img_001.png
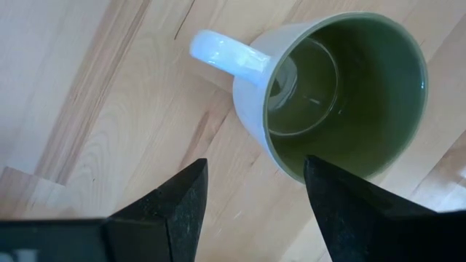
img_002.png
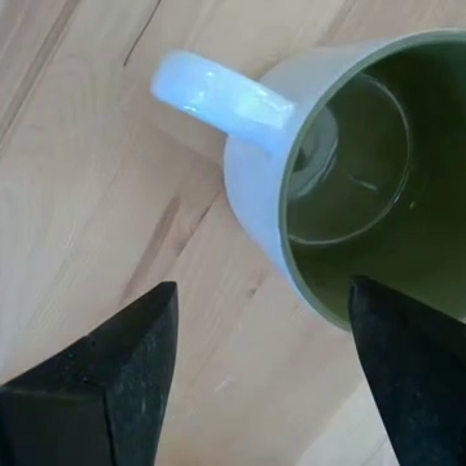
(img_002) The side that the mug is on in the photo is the right.
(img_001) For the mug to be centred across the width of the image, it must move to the left.
